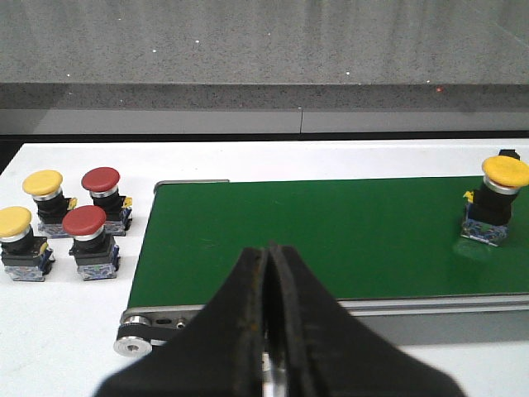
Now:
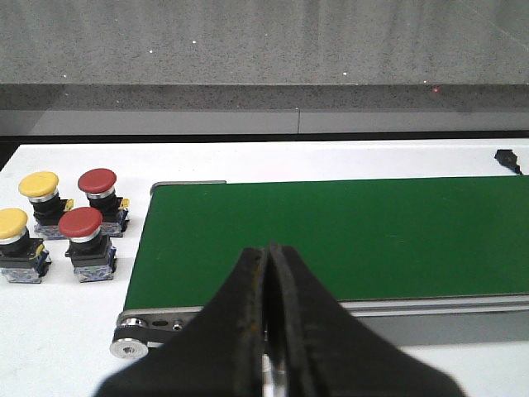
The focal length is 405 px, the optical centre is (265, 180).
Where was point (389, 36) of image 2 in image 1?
[392, 36]
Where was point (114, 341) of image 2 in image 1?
[118, 339]
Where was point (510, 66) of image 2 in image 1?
[513, 66]
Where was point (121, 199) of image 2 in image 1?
[124, 198]
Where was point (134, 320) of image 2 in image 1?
[137, 318]
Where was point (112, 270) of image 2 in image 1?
[116, 269]
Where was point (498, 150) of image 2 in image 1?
[501, 150]
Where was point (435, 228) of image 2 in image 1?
[436, 228]
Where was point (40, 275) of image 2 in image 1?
[43, 273]
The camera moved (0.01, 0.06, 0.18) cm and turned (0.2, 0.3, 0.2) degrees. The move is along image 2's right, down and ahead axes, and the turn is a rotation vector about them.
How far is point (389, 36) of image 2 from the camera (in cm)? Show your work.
Same point in image 1: (392, 36)
Lens distortion: small
Corrected for the turn = (392, 36) rotated by (-0.2, -0.3, -0.2) degrees = (389, 37)
Shift in y = 37 - 36 = 1 px, too small to triangulate
Depth by eye ~ 69.3 cm
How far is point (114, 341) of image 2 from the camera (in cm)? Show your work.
Same point in image 1: (118, 339)
Lens distortion: small
Corrected for the turn = (118, 339) rotated by (-0.2, -0.3, -0.2) degrees = (116, 341)
Shift in x = 116 - 114 = 2 px, too small to triangulate
Depth by eye ~ 29.7 cm
